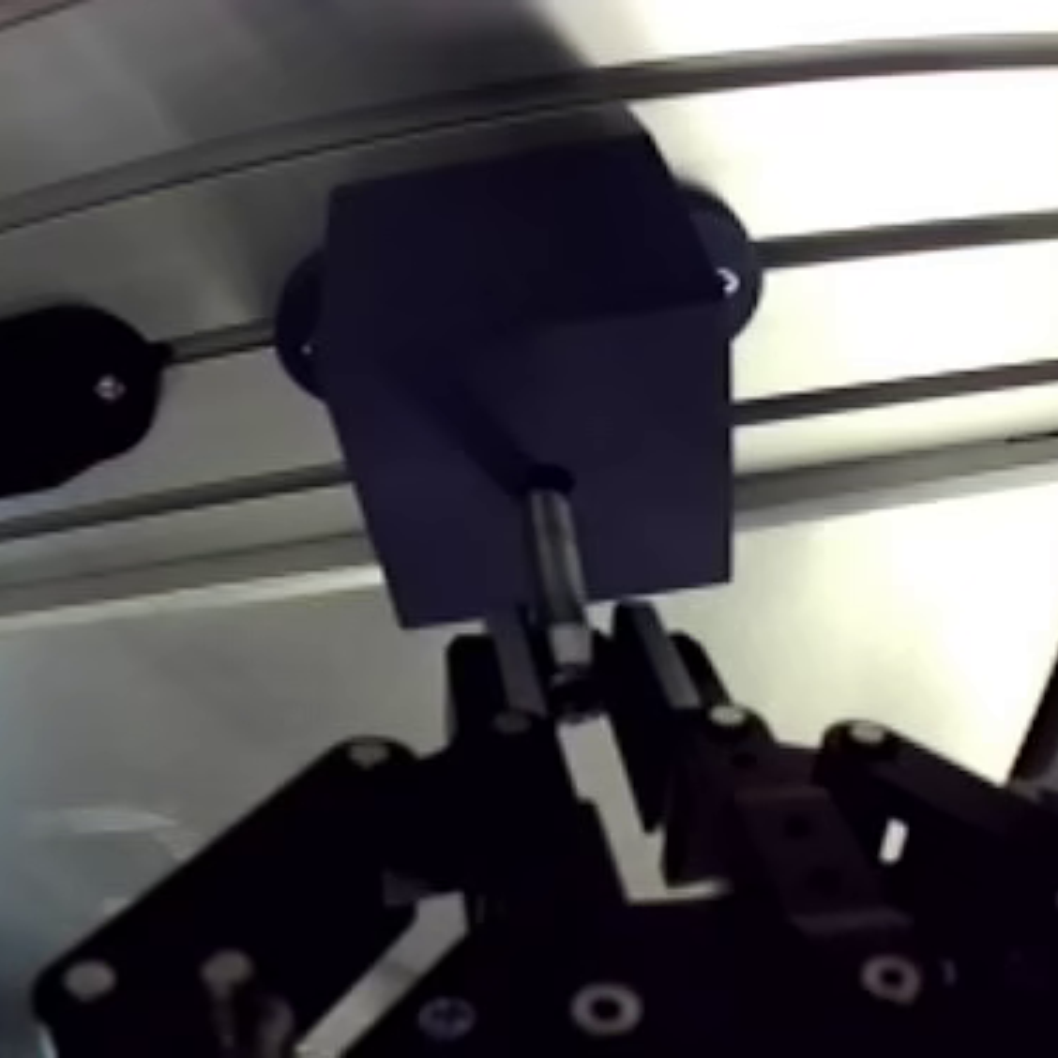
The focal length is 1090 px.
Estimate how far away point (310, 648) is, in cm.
34.4
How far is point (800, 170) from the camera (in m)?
0.230
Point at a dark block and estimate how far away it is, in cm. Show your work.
Location: (521, 339)
Endpoints: (331, 413), (726, 350)
Size in pixels = sqrt((726 - 331)^2 + (413 - 350)^2) = 400 px
True size ≈ 7.3 cm
Distance from the camera = focal length * true size / size in pixels = 1090 * 7.3 / 400 = 19.9 cm
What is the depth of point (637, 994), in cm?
8.3
